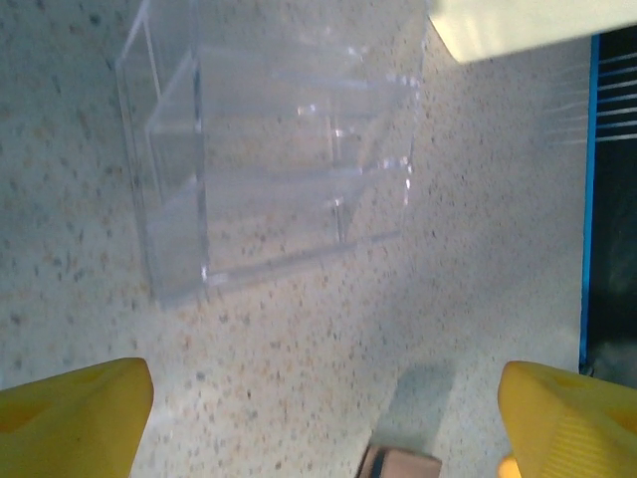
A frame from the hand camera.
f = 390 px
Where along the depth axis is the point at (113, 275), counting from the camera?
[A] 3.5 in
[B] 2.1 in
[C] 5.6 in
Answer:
[C]
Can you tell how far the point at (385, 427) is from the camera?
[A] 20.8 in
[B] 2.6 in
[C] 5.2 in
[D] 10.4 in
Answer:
[D]
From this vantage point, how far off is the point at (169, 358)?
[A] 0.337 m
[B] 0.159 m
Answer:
[B]
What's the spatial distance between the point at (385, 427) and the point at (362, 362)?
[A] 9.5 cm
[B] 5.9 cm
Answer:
[B]
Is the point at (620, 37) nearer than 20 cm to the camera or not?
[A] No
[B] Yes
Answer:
[A]
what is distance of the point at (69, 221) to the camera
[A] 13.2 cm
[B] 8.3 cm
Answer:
[A]
